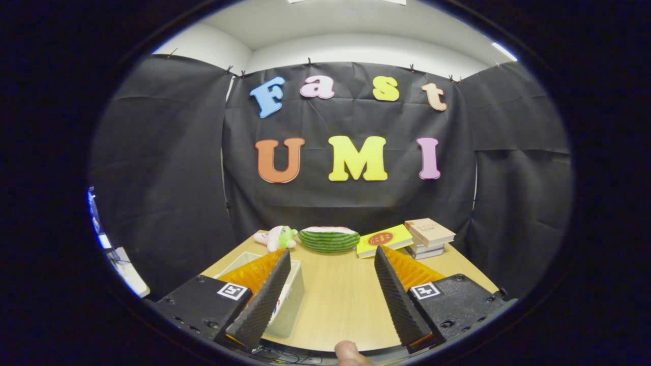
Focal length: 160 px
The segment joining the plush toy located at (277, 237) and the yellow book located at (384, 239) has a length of 525 mm.
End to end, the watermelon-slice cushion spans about 290 mm.
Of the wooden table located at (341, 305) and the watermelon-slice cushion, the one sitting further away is the watermelon-slice cushion.
